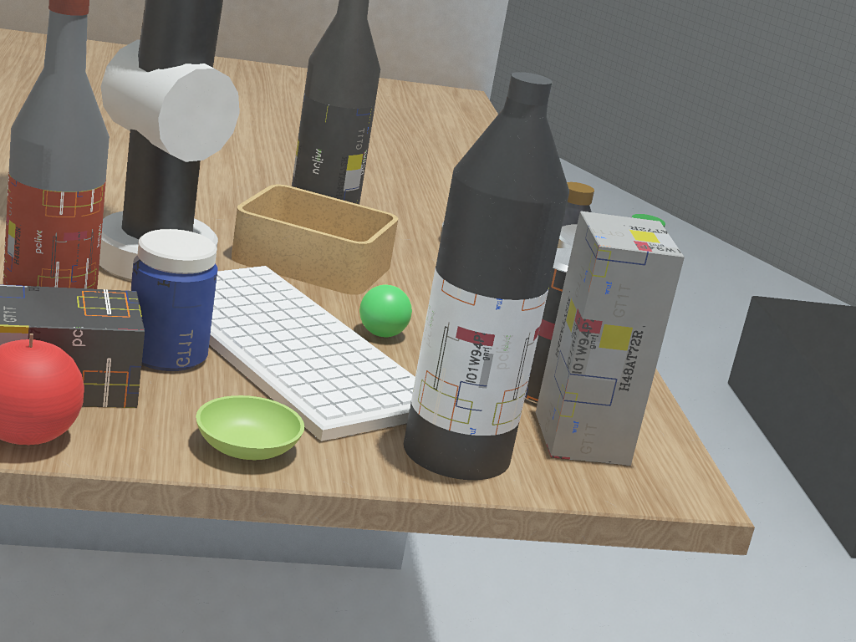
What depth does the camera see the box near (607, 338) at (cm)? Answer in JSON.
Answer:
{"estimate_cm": 112.5}
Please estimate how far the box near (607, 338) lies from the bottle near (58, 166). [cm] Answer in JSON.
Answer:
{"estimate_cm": 45.0}
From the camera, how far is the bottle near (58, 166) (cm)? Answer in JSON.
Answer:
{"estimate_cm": 110.4}
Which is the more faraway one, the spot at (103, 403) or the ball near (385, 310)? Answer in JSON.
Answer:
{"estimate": "ball near (385, 310)"}
